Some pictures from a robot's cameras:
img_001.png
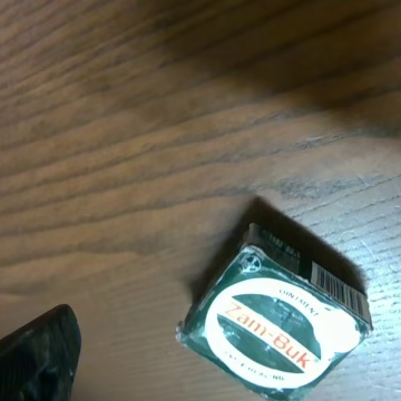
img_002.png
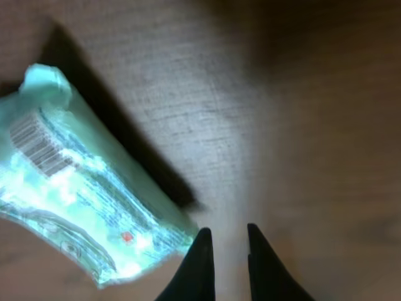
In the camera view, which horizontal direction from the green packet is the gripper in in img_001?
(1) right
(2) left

2

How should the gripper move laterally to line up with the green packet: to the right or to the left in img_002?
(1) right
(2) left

2

